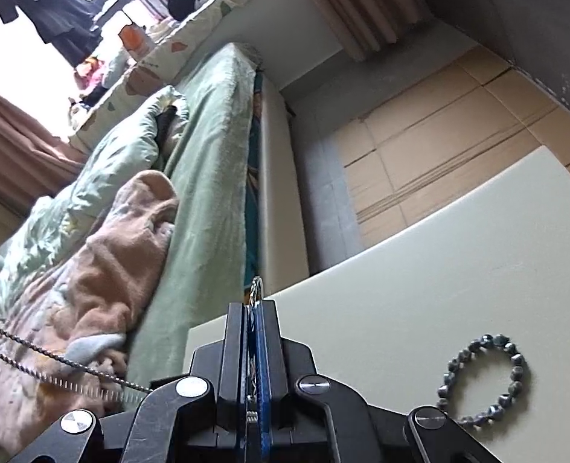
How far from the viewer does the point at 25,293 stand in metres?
0.940

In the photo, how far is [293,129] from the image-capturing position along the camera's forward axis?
158.8cm

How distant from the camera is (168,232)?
2.028ft

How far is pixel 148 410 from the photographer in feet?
0.225

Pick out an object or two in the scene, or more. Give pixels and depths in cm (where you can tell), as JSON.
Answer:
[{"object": "cream table", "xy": [452, 274], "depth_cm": 27.1}, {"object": "dark beaded bracelet", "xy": [483, 376]}]

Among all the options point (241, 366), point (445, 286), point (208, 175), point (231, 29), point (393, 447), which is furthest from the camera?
point (231, 29)

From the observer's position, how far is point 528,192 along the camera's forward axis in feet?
0.850

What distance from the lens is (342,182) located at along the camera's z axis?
1.168 meters

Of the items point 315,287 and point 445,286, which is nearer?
point 445,286

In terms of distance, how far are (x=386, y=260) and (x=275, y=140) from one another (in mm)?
897

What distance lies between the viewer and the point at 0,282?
1171mm

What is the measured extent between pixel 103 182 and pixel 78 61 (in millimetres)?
1502

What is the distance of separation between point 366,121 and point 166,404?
1.325 meters

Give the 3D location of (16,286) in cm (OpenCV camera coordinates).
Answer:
(-97.4, 21.3, 109.5)

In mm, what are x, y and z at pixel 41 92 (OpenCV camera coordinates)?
(-1513, -875, 1859)

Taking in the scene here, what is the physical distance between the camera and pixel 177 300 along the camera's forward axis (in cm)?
49.6

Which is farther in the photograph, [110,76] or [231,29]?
[110,76]

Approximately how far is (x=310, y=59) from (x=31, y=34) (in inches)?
76.85
